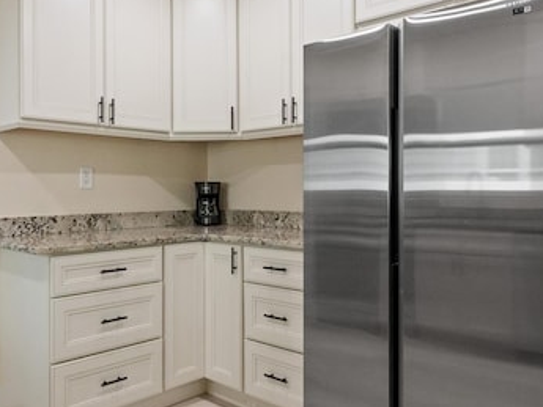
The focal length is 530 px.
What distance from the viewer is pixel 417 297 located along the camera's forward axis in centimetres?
184

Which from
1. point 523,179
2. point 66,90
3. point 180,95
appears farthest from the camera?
point 180,95

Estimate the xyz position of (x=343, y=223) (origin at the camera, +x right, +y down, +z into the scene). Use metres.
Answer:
(0.26, 0.08, 2.02)

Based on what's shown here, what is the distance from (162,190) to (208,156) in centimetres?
44

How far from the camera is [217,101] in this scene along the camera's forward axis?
3051 mm

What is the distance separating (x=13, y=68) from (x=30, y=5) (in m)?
0.30

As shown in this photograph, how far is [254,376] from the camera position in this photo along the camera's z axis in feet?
8.41

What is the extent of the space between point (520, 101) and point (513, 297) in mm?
576

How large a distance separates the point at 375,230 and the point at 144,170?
1777mm

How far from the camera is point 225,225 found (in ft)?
11.2

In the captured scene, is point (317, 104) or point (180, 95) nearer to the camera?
point (317, 104)

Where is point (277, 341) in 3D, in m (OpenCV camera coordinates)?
(0.02, 0.65, 2.47)

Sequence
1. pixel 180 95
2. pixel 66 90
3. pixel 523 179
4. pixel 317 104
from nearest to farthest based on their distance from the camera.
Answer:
pixel 523 179 → pixel 317 104 → pixel 66 90 → pixel 180 95

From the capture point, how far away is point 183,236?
2697 mm

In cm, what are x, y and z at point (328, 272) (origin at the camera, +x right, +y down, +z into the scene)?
(21, 27, 207)

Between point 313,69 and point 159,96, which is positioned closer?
point 313,69

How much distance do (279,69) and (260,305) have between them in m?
1.25

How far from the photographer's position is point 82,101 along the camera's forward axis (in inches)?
103

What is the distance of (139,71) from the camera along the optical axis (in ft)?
9.45

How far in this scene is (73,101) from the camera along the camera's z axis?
2.58m

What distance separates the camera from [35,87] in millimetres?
2421

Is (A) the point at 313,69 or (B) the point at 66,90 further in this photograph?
(B) the point at 66,90

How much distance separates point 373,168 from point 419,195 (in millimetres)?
194
